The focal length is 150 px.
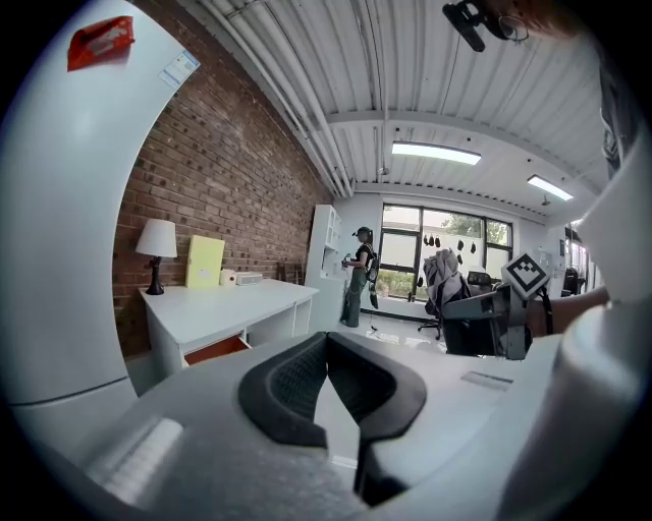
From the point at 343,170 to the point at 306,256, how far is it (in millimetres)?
1539

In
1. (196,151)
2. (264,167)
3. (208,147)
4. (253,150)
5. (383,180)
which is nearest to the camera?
(196,151)

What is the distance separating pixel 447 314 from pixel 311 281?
2155mm

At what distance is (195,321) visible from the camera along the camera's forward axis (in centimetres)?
43.7

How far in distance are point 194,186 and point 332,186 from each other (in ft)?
8.819

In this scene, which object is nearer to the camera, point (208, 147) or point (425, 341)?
point (208, 147)

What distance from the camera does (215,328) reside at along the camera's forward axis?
0.439 m

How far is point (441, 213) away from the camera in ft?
10.009

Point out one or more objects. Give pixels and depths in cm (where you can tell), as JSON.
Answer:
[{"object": "tall white cabinet", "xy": [61, 204]}, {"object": "drawer", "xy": [215, 348], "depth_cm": 50.5}]

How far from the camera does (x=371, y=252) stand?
227.5 centimetres

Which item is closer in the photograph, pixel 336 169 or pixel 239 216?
pixel 239 216

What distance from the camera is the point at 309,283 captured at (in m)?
2.311

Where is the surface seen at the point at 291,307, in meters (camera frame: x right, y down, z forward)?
(-0.240, 0.369, 1.107)

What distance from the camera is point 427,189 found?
9.198 ft

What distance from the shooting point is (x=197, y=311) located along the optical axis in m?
0.509

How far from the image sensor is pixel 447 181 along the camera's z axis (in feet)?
7.874

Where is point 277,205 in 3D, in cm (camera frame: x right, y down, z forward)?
(-50.2, -58.3, 158.0)

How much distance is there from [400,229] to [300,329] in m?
3.032
